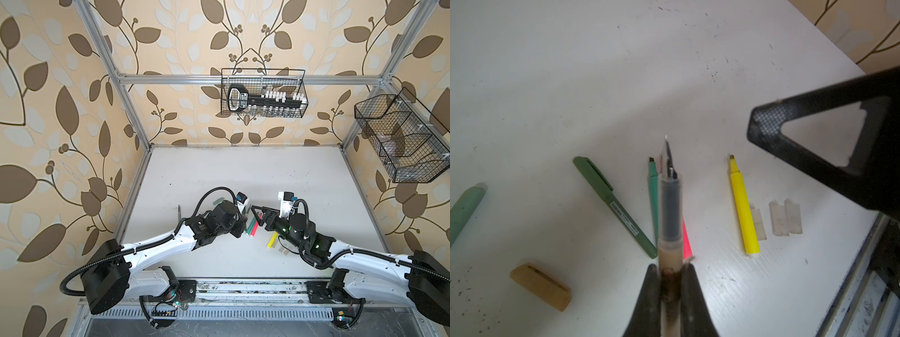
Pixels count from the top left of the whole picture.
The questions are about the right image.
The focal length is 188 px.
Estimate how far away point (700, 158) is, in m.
0.256
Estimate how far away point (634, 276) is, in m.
0.194
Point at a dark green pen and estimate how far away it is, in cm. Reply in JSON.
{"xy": [615, 207], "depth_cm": 20.4}
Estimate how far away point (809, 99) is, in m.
0.099
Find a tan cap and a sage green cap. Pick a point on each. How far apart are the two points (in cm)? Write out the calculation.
Tan cap: at (541, 287), depth ≈ 17.0 cm
Sage green cap: at (457, 218), depth ≈ 17.3 cm
Difference across the image ≈ 9.8 cm
Depth difference = 17.3 - 17.0 = 0.3 cm
Total distance = √(difference across the image² + depth difference²) = √(9.8² + 0.3²) = 9.8 cm
